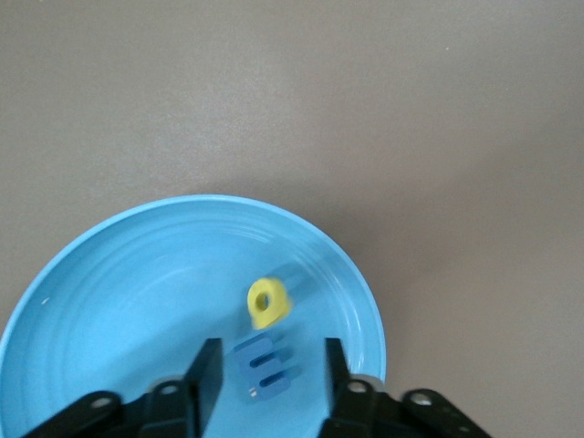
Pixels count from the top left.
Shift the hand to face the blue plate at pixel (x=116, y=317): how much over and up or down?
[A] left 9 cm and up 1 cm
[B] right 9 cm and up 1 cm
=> A
